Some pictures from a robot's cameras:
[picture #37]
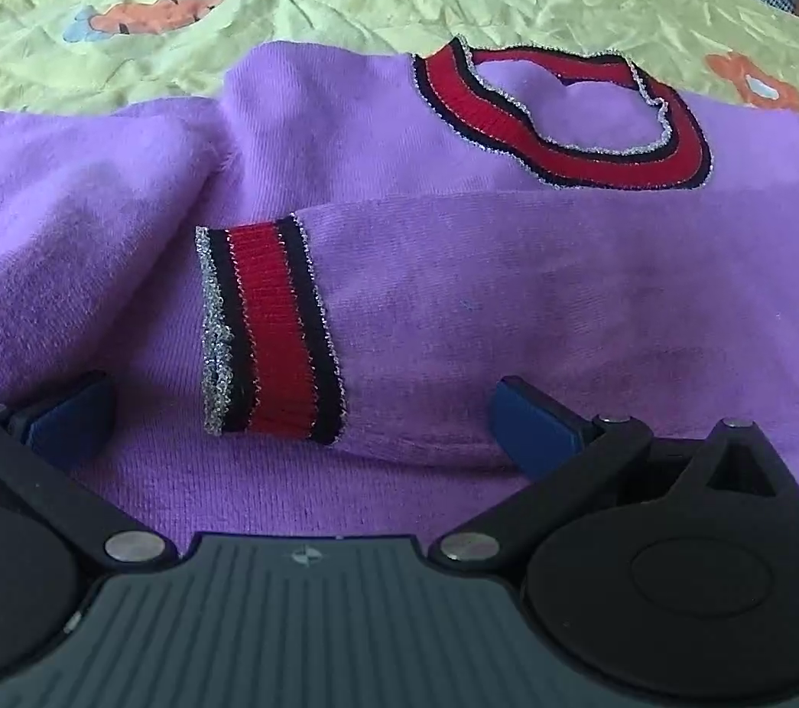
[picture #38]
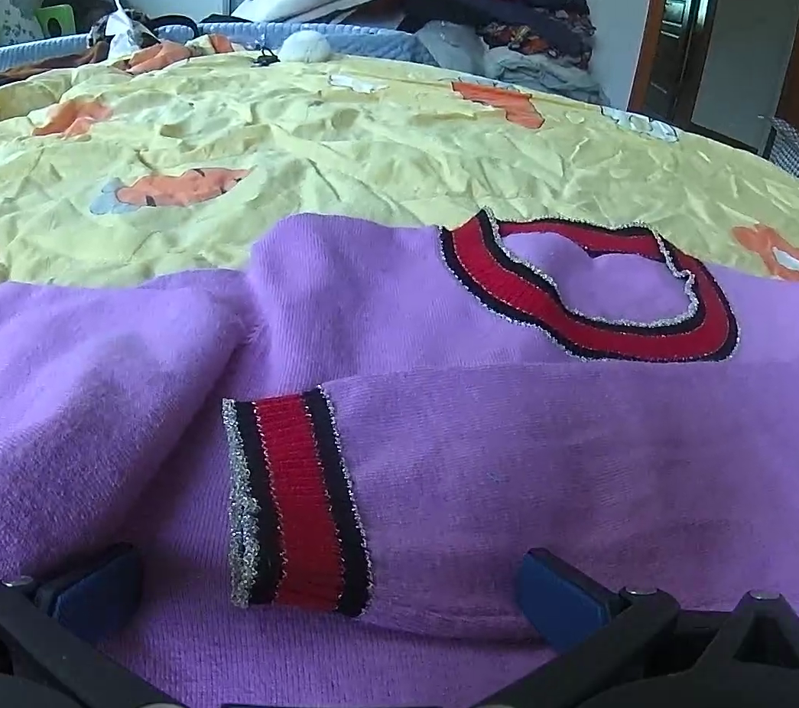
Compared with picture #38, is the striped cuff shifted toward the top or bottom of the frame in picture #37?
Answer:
top
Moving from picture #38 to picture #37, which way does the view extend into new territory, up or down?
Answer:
down
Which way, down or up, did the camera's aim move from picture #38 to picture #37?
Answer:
down
